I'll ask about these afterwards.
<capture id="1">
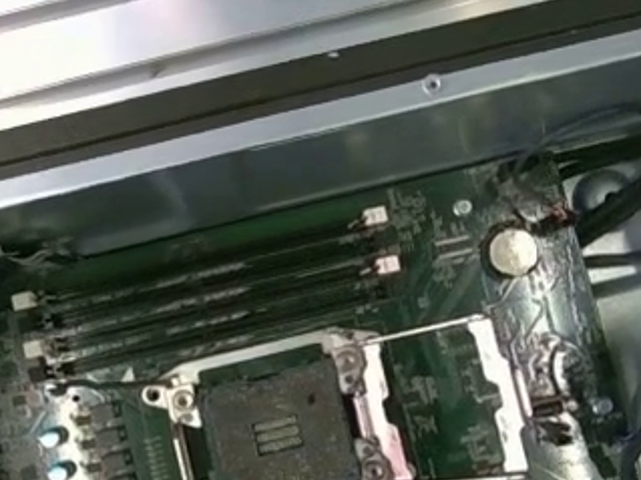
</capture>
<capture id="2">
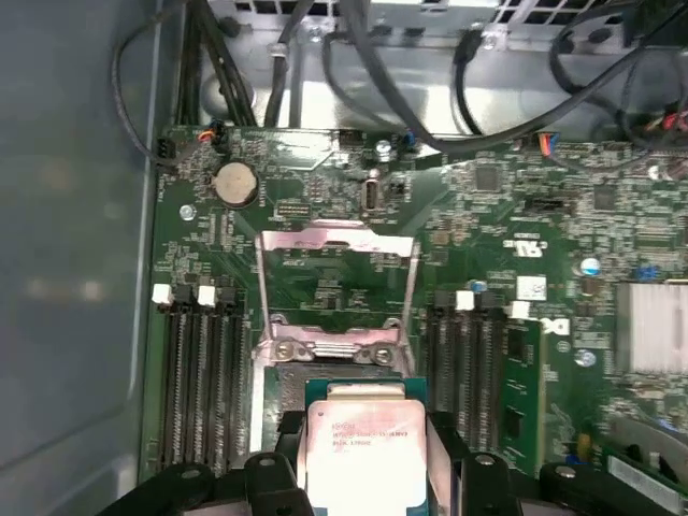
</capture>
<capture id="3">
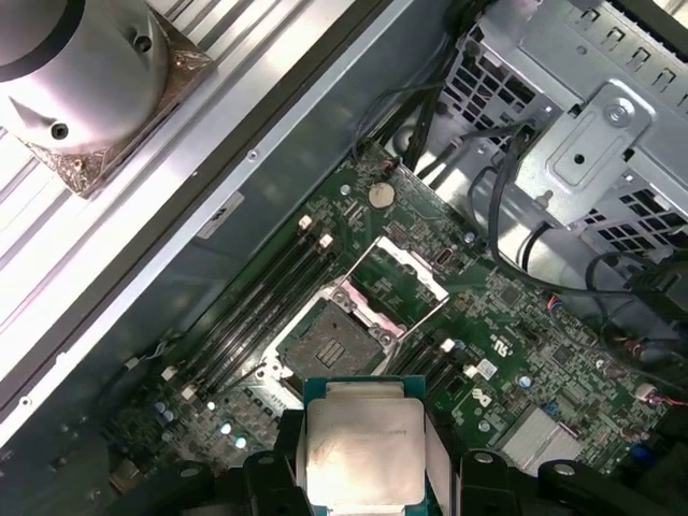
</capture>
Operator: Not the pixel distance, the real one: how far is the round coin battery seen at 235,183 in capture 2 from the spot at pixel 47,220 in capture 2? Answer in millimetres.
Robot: Around 84 millimeters, point to point.
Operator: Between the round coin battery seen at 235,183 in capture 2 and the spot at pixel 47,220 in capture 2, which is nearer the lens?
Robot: The spot at pixel 47,220 in capture 2 sits closer.
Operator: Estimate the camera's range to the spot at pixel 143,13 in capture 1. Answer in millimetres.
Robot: It's about 376 millimeters away.
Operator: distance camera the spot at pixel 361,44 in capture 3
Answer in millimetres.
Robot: Close to 181 millimeters.
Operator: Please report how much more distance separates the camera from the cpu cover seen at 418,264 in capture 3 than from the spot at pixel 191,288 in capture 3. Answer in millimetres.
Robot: Looks like 51 millimeters.
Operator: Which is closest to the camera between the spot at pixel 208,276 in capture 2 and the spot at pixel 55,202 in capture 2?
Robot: The spot at pixel 55,202 in capture 2 is closer.
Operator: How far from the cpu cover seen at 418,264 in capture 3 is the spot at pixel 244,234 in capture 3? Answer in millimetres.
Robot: Roughly 130 millimeters in a straight line.
